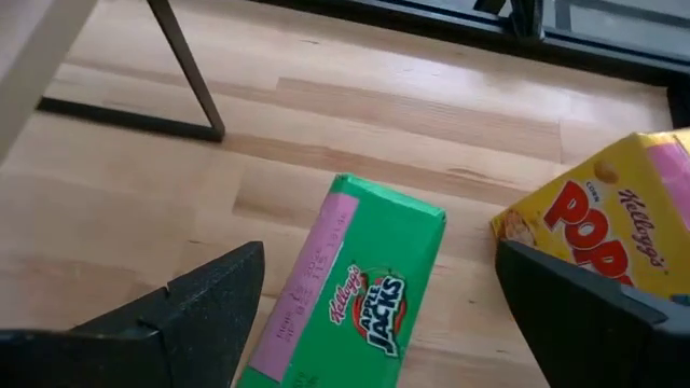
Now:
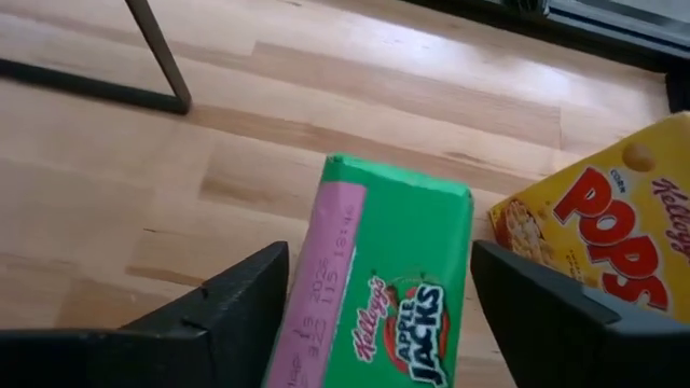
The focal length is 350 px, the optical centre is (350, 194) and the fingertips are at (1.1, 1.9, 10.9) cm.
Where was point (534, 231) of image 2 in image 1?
[529, 238]
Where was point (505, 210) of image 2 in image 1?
[504, 220]
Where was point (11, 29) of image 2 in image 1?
[82, 78]
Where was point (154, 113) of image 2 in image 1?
[194, 142]
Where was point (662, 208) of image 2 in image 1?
[627, 215]
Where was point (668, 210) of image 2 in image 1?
[632, 217]
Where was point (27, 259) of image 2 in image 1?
[95, 266]
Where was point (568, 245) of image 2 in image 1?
[557, 250]
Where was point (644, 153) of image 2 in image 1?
[610, 167]
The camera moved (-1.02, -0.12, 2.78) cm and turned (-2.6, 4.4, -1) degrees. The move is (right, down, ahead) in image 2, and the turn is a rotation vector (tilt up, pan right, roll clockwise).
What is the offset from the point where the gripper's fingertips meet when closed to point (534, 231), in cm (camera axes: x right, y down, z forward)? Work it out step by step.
In image 1: (529, 238)
Lens distortion: small
Without the rotation = (529, 238) rotated by (2.6, -4.4, 1) degrees = (495, 223)
Disparity in x = 495 - 534 = -39 px
Pixels from centre = 495 - 350 = 145 px
Depth = (focal length × move right - pixels from centre × move ahead) / disparity = (350 × (-1.02) - 145 × 2.78) / (-39) = (-357 - 403.1) / (-39) = -760.1 / (-39) = 19.5 cm
Right of the camera = (x - centre x) × depth / focal length = (534 - 350) × 19.5 / 350 = 10.3 cm
Down from the camera = (y - centre y) × depth / focal length = (231 - 194) × 19.5 / 350 = 2.1 cm
From the fingertips = (right, down, depth) - fingertips = (10.3, 2.1, 19.5) - (1.1, 1.9, 10.9) = (9.2, 0.2, 8.6) cm
Is that point where the fingertips would close? no
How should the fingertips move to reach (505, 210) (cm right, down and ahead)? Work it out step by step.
In image 1: (504, 220)
Lens distortion: small
Without the rotation = (504, 220) rotated by (2.6, -4.4, 1) degrees = (472, 206)
Disparity in x = 472 - 505 = -33 px
Pixels from centre = 472 - 350 = 122 px
Depth = (focal length × move right - pixels from centre × move ahead) / disparity = (350 × (-1.02) - 122 × 2.78) / (-33) = (-357 - 339.16) / (-33) = -696.16 / (-33) = 21.1 cm
Right of the camera = (x - centre x) × depth / focal length = (505 - 350) × 21.1 / 350 = 9.3 cm
Down from the camera = (y - centre y) × depth / focal length = (210 - 194) × 21.1 / 350 = 1.0 cm
From the fingertips = (right, down, depth) - fingertips = (9.3, 1.0, 21.1) - (1.1, 1.9, 10.9) = (8.2, -0.9, 10.2) cm
Is that point where the fingertips would close? no
